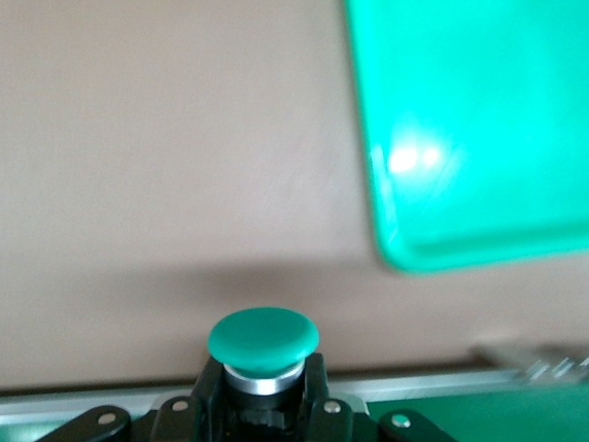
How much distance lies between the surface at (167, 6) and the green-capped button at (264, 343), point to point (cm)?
~26.2 cm
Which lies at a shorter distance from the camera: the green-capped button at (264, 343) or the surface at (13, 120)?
the green-capped button at (264, 343)
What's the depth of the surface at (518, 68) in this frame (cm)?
~29.1 cm
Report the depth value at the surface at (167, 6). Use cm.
~29.3 cm
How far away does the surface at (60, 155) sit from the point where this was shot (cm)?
~29.4 cm
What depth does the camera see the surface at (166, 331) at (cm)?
~29.4 cm
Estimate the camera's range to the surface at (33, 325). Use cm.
~29.4 cm
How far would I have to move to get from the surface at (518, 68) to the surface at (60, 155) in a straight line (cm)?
~34.2 cm
